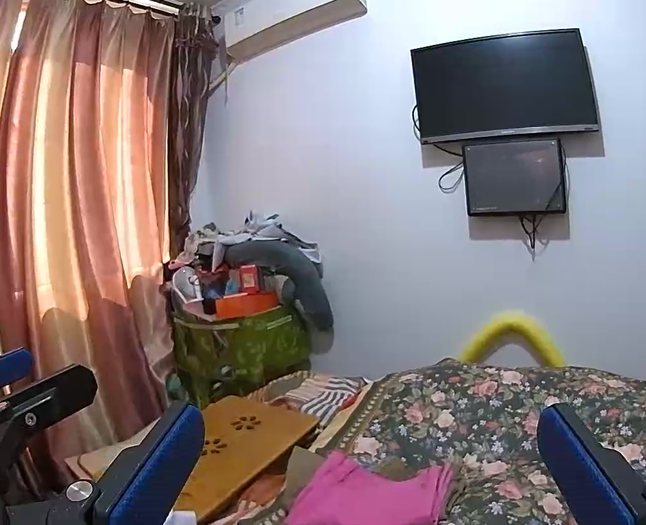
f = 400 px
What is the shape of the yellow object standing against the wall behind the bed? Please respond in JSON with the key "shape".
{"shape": "arch"}
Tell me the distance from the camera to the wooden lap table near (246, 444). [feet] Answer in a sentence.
Measured from the camera, the wooden lap table near (246, 444) is 2.8 feet away.
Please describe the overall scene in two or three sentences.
The photo shows a bedroom with a floral-covered bed on which a bright pink cloth and a wooden board with paw-like cutouts are lying. A television is mounted on the pale wall above a smaller dark panel, and striped curtains hang on the left beside a green container piled high with assorted items. Parts of a gripper with blue pads are visible at the lower edges of the view.
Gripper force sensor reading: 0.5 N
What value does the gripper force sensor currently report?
0.5 N
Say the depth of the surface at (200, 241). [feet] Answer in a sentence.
The surface at (200, 241) lies at roughly 6.9 feet from the camera.
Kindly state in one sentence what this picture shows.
The picture shows a cluttered bedroom with a flower-patterned bed, a wall-mounted television, long curtains and a heaped green container, seen from between the blue-padded fingers of a gripper.
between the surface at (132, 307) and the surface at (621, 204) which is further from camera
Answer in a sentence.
Looking at the surface at (132, 307) and the surface at (621, 204), the one further back is the surface at (132, 307).
